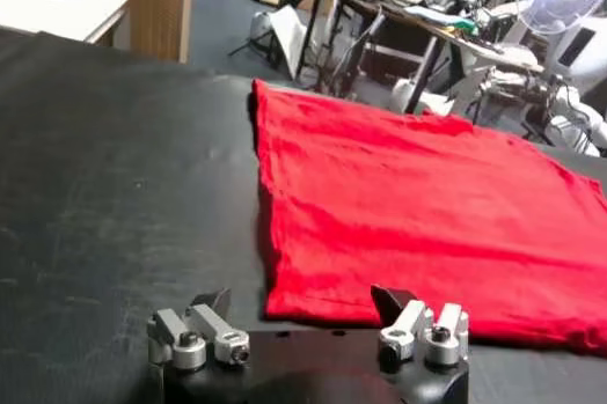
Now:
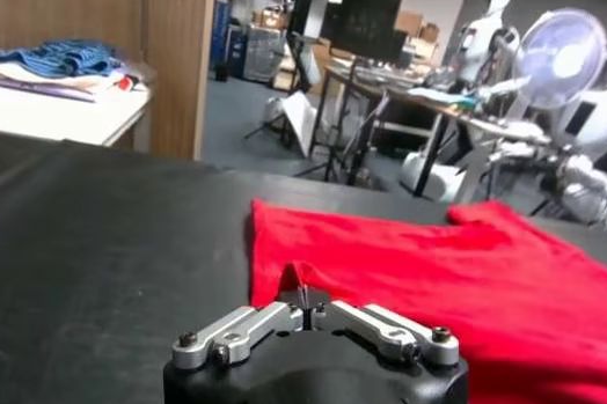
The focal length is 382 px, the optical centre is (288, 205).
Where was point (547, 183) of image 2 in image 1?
[533, 115]
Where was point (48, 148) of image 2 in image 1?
[23, 39]
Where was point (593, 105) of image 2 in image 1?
[592, 34]
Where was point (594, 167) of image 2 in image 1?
[581, 100]
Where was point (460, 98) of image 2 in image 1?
[458, 20]
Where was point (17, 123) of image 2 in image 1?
out of view
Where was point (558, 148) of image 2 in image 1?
[550, 78]
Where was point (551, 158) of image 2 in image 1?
[542, 87]
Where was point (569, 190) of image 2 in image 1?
[553, 121]
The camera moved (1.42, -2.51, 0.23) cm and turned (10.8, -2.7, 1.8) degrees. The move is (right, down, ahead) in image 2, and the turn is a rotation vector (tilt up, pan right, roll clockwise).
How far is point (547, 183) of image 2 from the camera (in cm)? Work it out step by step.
Match in image 1: (533, 115)
Lens distortion: small
Corrected for the turn = (533, 115) rotated by (-10.8, 2.7, -1.8) degrees = (550, 179)
Parallax in y = 179 - 183 = -4 px, too small to triangulate
Estimated depth: about 192.4 cm
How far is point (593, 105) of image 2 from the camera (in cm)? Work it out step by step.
Match in image 1: (592, 34)
Lens distortion: small
Corrected for the turn = (592, 34) rotated by (-10.8, 2.7, -1.8) degrees = (597, 101)
Parallax in x = 597 - 593 = 4 px, too small to triangulate
Estimated depth: about 171.2 cm
